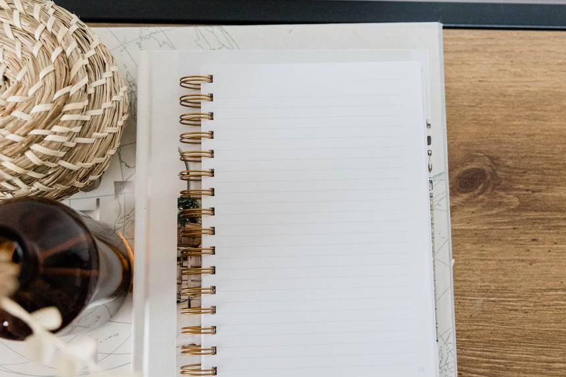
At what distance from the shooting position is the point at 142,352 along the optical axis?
1.42 feet

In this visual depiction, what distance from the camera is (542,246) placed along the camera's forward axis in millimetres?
470

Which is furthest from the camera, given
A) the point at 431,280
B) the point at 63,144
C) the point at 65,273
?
the point at 431,280

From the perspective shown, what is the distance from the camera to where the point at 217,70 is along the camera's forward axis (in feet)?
1.44

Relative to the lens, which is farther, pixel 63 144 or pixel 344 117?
pixel 344 117

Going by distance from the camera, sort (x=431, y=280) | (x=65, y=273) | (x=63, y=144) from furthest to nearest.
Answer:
1. (x=431, y=280)
2. (x=63, y=144)
3. (x=65, y=273)

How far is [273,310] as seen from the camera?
0.41 metres

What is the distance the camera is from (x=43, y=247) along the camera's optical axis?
0.96 ft

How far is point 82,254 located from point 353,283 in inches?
8.1

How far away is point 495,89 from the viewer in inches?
19.3

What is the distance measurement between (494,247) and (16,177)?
1.27 feet

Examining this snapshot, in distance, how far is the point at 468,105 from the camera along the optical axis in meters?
0.49

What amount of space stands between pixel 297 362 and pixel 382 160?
17cm

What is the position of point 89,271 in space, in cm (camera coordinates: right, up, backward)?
(-11, -5, -31)

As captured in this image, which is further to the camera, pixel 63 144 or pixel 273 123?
pixel 273 123

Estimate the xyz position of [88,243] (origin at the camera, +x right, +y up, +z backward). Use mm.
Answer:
(-113, -32, -314)

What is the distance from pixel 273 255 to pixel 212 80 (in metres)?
0.15

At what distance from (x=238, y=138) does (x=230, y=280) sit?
0.37 feet

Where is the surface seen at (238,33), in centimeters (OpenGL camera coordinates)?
(-4, 14, -49)

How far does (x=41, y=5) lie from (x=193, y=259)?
0.71 ft

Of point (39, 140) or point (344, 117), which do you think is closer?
point (39, 140)

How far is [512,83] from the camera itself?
49 cm

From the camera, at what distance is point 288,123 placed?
43cm
